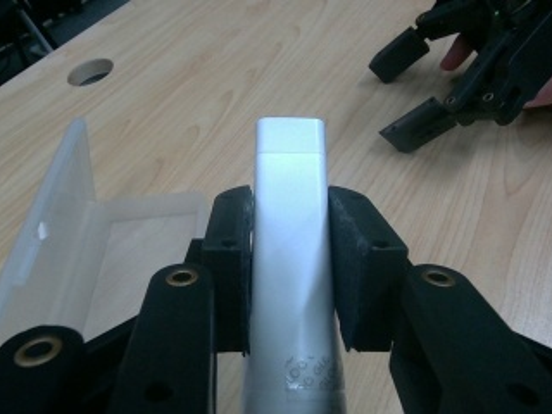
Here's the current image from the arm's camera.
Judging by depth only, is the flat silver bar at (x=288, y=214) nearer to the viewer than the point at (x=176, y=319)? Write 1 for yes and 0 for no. 0
